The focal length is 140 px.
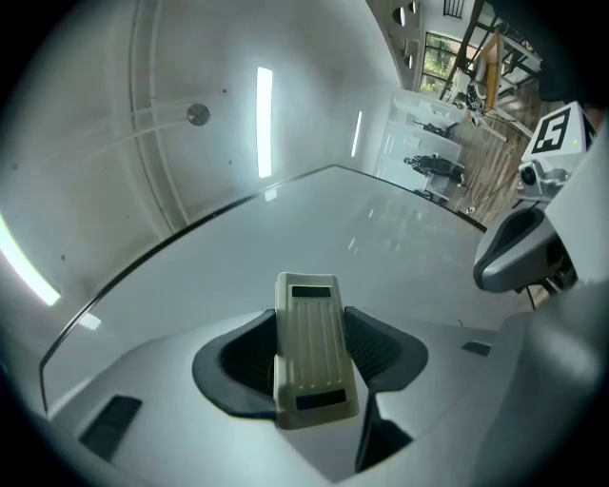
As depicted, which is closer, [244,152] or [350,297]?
[350,297]

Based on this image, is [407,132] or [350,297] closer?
[350,297]

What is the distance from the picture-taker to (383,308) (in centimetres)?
17.1

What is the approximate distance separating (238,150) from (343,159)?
4007 millimetres

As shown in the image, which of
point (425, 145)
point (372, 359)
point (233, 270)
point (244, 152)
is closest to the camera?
point (372, 359)

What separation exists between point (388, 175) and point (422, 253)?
17.770ft

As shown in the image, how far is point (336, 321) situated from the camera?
93mm

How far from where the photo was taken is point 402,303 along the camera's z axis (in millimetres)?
175

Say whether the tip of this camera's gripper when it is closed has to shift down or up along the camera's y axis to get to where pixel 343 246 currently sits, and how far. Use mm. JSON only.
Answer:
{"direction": "up", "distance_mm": 43}

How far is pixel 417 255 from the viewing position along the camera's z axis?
0.246 metres

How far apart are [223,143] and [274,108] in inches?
47.54

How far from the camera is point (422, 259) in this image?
0.239 metres

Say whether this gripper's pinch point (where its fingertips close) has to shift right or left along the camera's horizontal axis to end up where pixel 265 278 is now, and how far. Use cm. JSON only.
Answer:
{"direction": "left", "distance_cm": 6.5}

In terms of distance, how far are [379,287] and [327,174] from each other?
470 millimetres

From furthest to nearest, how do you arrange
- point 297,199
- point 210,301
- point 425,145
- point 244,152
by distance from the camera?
point 425,145, point 244,152, point 297,199, point 210,301

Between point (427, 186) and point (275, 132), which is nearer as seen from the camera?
point (275, 132)

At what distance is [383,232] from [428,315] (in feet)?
0.603

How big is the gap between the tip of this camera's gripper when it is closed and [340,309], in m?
0.021

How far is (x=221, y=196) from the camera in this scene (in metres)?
2.162

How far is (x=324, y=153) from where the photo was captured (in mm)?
3900

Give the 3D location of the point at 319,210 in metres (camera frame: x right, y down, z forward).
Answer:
(0.031, -0.072, 0.332)

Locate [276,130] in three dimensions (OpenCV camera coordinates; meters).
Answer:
(-0.572, -2.147, 2.358)

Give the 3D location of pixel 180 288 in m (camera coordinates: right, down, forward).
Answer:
(-0.188, 0.071, 0.168)

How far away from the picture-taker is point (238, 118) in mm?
1684

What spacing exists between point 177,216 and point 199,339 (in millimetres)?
2146

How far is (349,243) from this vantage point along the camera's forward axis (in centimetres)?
25.9

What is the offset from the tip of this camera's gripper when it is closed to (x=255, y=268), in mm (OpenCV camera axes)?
(-84, -12, 98)
